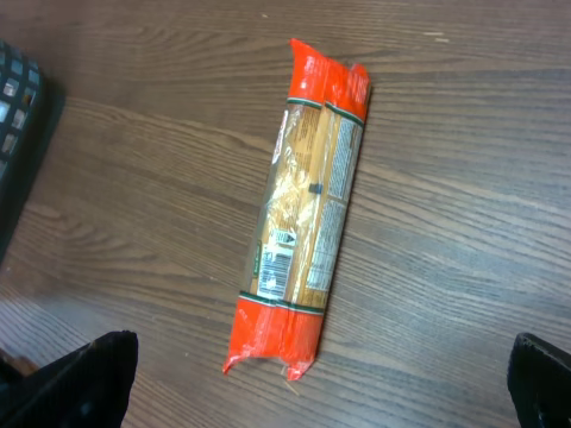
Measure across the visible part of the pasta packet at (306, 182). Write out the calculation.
Actual span: about 27.0 cm
Edge pixels: (270, 356), (332, 60)
Span in the image = sqrt((332 - 270)^2 + (356 - 60)^2) = 302 px
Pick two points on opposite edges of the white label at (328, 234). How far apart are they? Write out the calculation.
Actual span: about 8.1 cm
Edge pixels: (317, 289), (336, 202)
Span in the image = sqrt((336 - 317)^2 + (289 - 202)^2) = 89 px
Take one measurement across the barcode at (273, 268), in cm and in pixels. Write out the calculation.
Actual span: about 4.3 cm
Edge pixels: (268, 298), (278, 248)
Span in the image = sqrt((278 - 268)^2 + (298 - 248)^2) = 51 px
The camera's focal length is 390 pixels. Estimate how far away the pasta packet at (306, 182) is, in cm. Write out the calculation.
Distance = focal length * actual span / span in the image = 390 * 27.0 / 302 = 34.9 cm
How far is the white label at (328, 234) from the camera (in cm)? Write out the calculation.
Distance = focal length * actual span / span in the image = 390 * 8.1 / 89 = 35.5 cm
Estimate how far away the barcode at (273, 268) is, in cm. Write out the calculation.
Distance = focal length * actual span / span in the image = 390 * 4.3 / 51 = 32.9 cm
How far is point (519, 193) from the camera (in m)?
0.323
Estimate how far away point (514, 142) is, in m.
0.333
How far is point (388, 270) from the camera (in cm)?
34.9
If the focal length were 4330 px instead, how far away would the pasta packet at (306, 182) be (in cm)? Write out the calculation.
Distance = focal length * actual span / span in the image = 4330 * 27.0 / 302 = 387.1 cm
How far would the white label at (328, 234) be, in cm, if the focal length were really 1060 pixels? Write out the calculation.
Distance = focal length * actual span / span in the image = 1060 * 8.1 / 89 = 96.5 cm
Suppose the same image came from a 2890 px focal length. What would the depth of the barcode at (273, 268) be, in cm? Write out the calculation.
Distance = focal length * actual span / span in the image = 2890 * 4.3 / 51 = 243.7 cm
